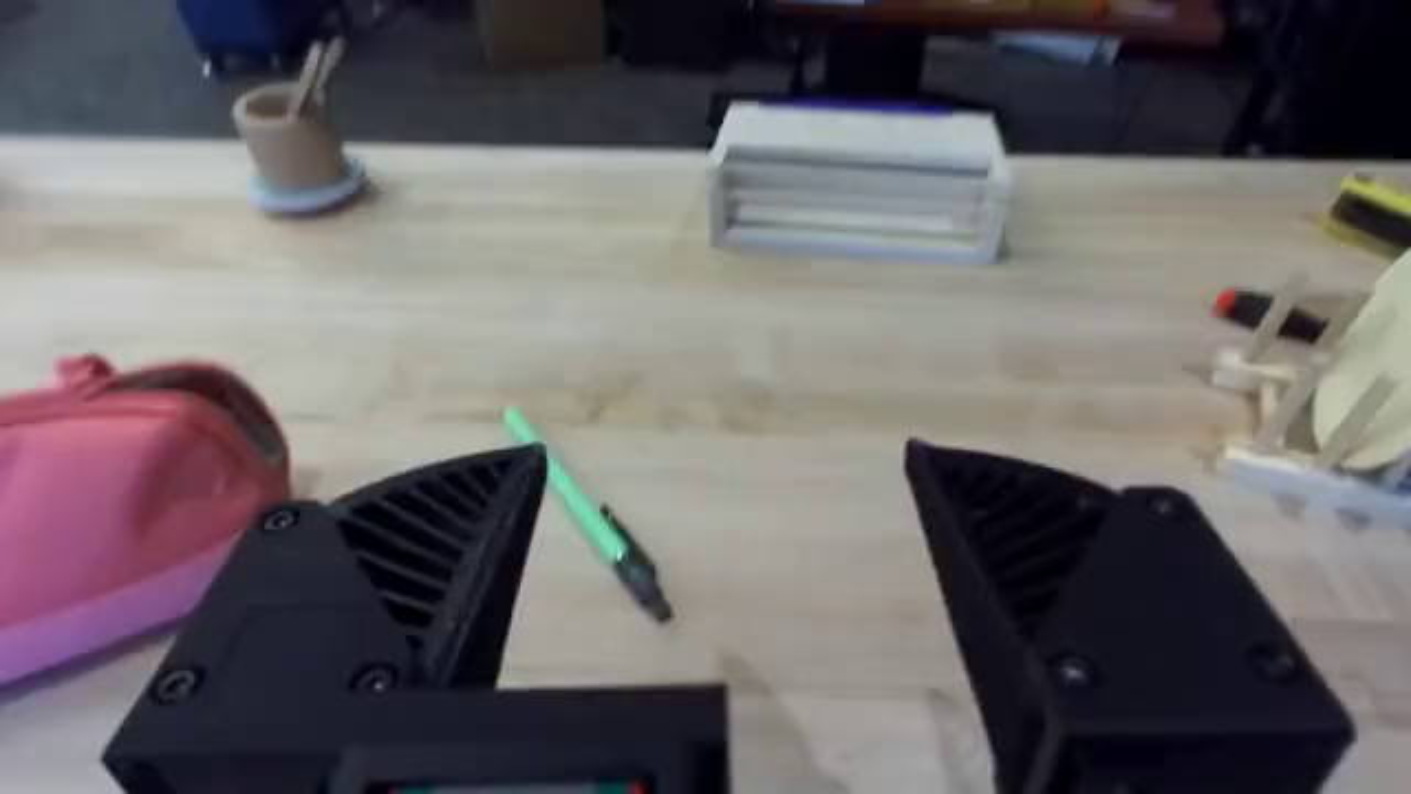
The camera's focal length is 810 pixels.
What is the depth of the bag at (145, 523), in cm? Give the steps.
Real size: about 10.1 cm
Endpoints: (145, 367), (145, 631)
Size in the image = 631 - 367 = 264 px
Distance = focal length * real size / size in the image = 810 * 10.1 / 264 = 31.0 cm
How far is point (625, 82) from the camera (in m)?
3.033
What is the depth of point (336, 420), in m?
0.411
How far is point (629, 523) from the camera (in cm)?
35.9
